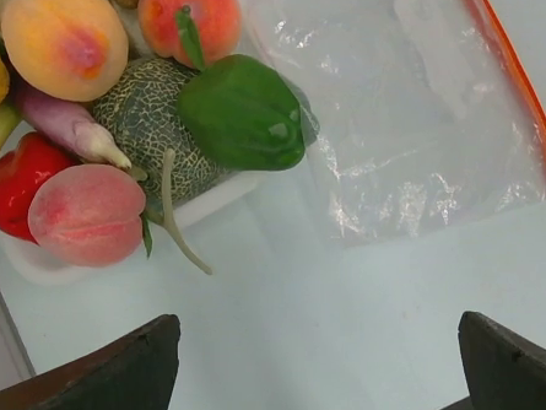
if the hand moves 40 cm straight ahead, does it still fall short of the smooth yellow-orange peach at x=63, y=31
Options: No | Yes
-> No
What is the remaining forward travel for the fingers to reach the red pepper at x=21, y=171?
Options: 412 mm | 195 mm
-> 195 mm
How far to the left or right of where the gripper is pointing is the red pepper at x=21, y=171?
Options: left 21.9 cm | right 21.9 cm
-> left 21.9 cm
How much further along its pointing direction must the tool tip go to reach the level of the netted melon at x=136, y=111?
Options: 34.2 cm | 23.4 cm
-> 23.4 cm
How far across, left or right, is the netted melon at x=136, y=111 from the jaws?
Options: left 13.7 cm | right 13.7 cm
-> left 13.7 cm
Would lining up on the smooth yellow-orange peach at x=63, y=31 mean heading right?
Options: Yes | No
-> No
